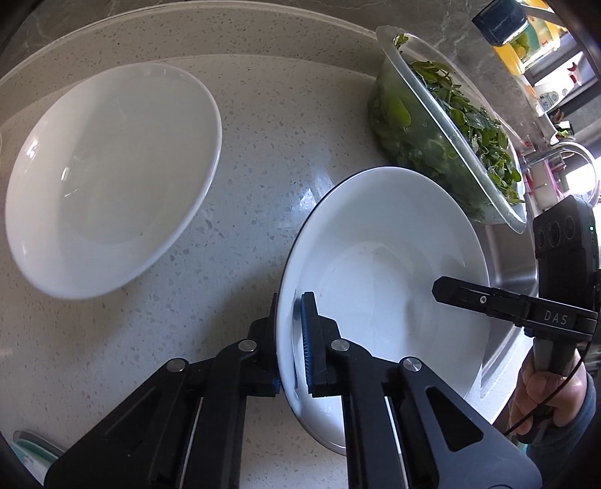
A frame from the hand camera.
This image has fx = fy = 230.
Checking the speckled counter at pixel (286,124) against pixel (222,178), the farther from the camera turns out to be the speckled counter at pixel (286,124).
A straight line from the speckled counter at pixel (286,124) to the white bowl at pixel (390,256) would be 13.2 centimeters long.
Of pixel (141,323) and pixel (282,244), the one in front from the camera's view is pixel (141,323).
